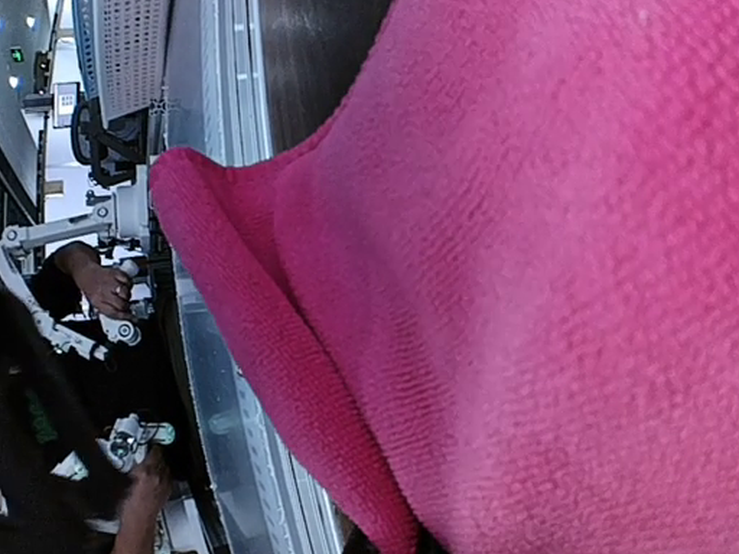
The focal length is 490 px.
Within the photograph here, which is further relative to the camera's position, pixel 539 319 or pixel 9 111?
pixel 9 111

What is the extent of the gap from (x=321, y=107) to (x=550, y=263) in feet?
0.322

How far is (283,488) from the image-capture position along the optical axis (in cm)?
22.0

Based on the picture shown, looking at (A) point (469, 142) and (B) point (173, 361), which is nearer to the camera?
(A) point (469, 142)

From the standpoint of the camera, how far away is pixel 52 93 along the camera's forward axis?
283.2 centimetres

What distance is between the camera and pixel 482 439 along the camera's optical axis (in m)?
0.062

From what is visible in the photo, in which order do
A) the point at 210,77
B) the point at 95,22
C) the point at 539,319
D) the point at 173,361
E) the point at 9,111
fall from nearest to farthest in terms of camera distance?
the point at 539,319, the point at 210,77, the point at 95,22, the point at 173,361, the point at 9,111

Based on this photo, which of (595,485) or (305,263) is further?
(305,263)

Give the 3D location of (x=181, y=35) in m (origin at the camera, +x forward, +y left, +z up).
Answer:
(0.459, 0.207, 0.259)

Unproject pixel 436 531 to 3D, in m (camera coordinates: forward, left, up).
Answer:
(0.074, -0.011, -0.043)

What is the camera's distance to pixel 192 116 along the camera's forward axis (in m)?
0.360

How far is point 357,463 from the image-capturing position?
0.082m

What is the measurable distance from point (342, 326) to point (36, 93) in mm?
3892

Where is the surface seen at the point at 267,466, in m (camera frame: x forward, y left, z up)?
(0.237, 0.053, -0.098)

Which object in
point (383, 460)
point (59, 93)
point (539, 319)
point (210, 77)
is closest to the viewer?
point (539, 319)

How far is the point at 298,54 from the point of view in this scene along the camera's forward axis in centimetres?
14.6

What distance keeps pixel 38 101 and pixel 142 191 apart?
290.8cm

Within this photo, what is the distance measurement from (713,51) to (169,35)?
29.79 inches

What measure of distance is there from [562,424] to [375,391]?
39mm

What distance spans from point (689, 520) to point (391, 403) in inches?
2.04

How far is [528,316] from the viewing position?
55mm

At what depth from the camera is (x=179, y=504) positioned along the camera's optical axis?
82.9 cm

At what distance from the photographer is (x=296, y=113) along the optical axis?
5.95 inches
